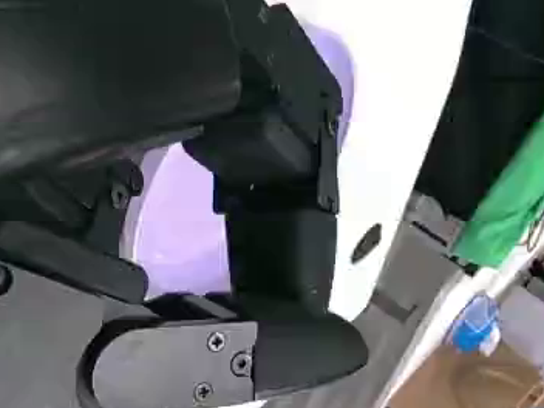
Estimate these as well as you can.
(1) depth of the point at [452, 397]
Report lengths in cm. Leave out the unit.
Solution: 133.2
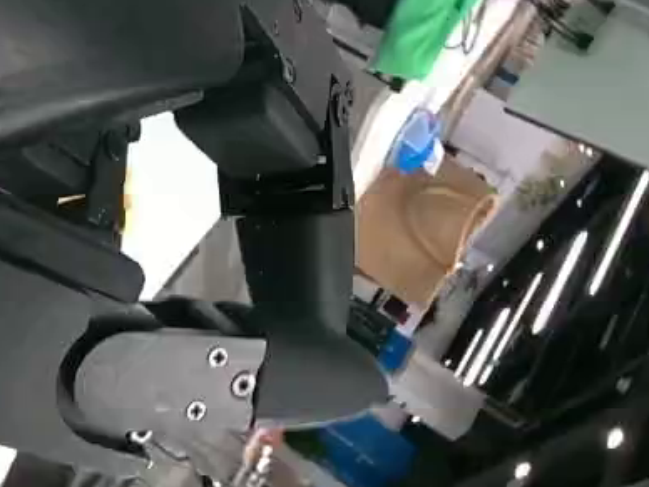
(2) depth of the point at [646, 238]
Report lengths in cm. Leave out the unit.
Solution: 474.6
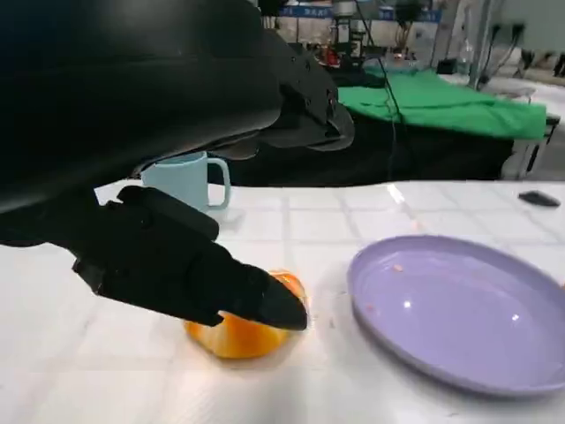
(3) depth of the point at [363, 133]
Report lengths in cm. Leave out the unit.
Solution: 75.4
